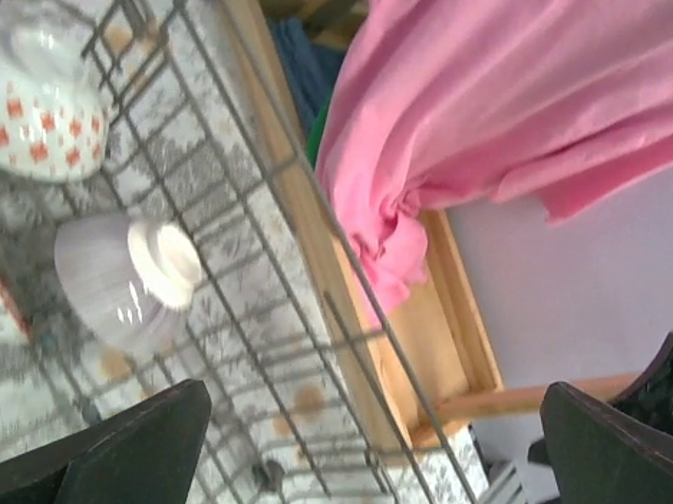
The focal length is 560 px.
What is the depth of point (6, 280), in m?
0.42
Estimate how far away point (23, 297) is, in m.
0.43
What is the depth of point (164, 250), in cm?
38.7
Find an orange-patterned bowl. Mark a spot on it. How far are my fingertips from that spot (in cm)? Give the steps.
Where the fingertips would meet: at (371, 387), depth ~ 14.9 cm
Orange-patterned bowl: at (12, 94), depth ~ 35.0 cm
Forward = object depth - fingertip depth = 35.0 - 14.9 = 20.1 cm
Right of the fingertips ~ -23.3 cm
Down from the fingertips ~ -16.0 cm
Straight-line distance = sqrt(forward**2 + right**2 + down**2) = sqrt(20.1**2 + (-23.3)**2 + (-16.0)**2) = 34.7 cm
